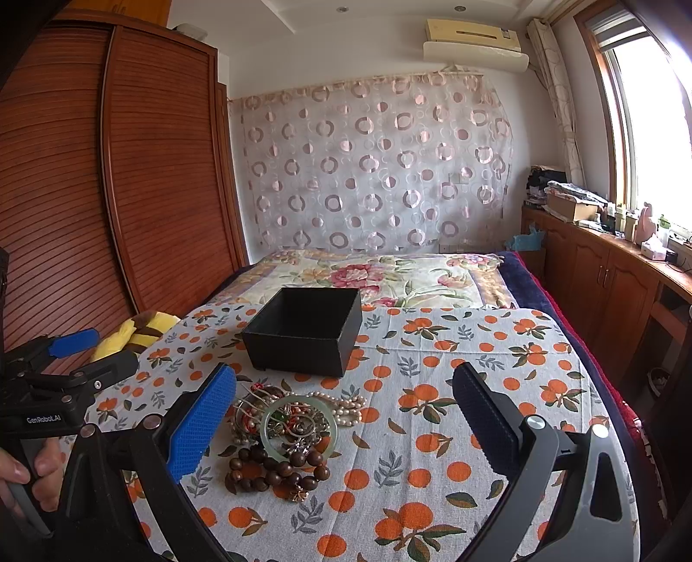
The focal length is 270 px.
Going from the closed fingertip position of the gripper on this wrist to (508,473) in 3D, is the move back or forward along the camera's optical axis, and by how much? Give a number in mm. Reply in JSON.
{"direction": "back", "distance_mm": 77}

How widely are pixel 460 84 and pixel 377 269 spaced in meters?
1.704

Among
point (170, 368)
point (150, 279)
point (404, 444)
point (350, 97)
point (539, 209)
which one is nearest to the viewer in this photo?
point (404, 444)

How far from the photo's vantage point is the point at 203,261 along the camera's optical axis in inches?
45.61

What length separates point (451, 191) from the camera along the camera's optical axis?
1.891m

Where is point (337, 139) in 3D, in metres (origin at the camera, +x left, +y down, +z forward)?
(0.054, -1.216, 1.887)

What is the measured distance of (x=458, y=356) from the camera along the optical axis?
307 mm

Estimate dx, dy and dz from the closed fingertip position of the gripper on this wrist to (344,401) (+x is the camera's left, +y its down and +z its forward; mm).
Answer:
(2, 77, 132)

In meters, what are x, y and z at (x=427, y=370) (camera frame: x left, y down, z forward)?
(-0.098, 0.093, 0.294)

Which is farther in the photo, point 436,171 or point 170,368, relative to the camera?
point 436,171

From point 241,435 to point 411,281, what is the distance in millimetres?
1037

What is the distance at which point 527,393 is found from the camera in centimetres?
22.9

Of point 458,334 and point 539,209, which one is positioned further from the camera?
point 539,209

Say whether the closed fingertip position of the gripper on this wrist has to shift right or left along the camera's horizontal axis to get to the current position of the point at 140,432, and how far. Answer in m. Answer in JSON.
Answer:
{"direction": "left", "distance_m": 0.063}

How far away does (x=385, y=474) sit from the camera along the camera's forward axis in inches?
7.27

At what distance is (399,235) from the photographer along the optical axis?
2.142m

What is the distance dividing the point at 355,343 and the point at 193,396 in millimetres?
293

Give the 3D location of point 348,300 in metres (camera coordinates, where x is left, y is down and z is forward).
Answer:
(-0.006, 0.012, 0.386)

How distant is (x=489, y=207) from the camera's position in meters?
1.848

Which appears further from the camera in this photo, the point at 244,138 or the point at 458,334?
the point at 244,138

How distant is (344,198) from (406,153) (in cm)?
62.7

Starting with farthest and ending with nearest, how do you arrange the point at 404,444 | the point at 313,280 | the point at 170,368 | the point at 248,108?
the point at 248,108, the point at 313,280, the point at 170,368, the point at 404,444

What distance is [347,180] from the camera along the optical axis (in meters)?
2.023

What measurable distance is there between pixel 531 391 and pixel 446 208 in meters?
1.994

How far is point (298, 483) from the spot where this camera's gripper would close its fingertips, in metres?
0.135

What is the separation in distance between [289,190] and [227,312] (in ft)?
6.246

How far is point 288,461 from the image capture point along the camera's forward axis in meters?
0.191
